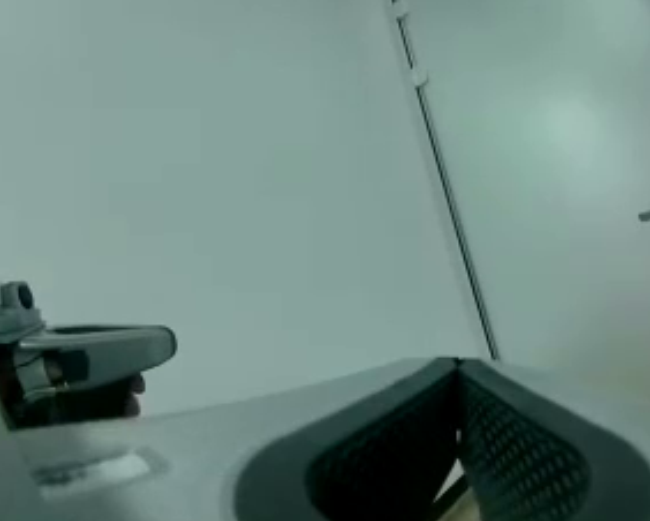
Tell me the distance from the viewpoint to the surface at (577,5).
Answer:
59.1 cm
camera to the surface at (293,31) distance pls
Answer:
123.1 cm
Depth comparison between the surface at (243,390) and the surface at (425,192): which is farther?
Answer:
the surface at (425,192)
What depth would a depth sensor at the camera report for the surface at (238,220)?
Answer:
106.9 cm
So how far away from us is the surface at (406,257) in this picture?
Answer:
128.7 cm
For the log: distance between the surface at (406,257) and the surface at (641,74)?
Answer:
99.0 cm
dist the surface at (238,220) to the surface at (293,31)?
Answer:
78.3 cm
